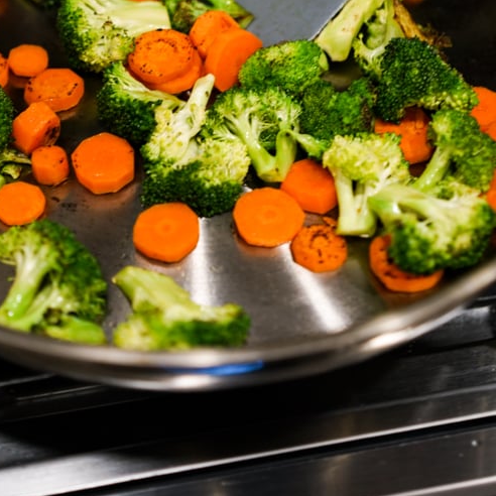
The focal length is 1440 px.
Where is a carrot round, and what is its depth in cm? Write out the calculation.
Position in the image: (395, 271)
Edge pixels: (369, 250), (426, 290)
Size in pixels = √((426 − 369)² + (290 − 250)²) = 70 px
Real size ≈ 2.5 cm
Distance = focal length × real size / size in pixels = 1440 × 2.5 / 70 = 51.4 cm
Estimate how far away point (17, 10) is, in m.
0.65
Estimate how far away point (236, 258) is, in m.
0.53
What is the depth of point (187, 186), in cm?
53.7
